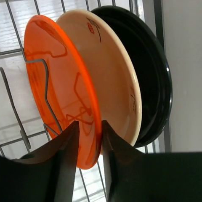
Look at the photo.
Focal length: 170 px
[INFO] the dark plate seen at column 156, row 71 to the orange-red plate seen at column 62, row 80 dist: 3.4 inches.
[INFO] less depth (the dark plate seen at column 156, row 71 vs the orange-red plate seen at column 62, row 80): The dark plate.
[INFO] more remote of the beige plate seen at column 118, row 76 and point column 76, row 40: Point column 76, row 40.
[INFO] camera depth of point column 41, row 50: 6.3 inches.
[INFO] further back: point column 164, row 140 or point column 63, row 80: Point column 164, row 140.
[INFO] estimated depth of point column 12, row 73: 8.5 inches.
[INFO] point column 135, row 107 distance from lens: 4.9 inches.
